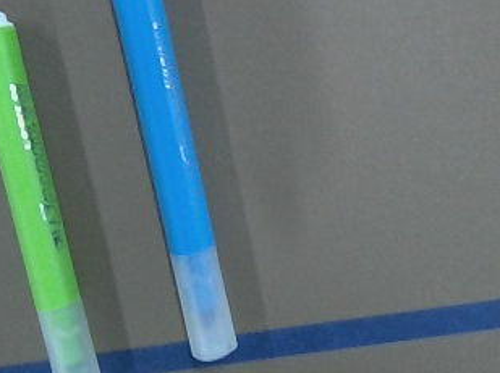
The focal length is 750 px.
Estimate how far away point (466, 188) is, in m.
0.25
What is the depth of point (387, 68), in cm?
24.9
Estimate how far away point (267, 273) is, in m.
0.26
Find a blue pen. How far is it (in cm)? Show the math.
Pixel: (172, 155)
Opposite edges: (148, 160), (196, 150)
Size in pixels = sqrt((196 - 148)**2 + (160 - 150)**2) = 49 px
True size ~ 1.6 cm
Depth = focal length * true size / size in pixels = 750 * 1.6 / 49 = 24.5 cm
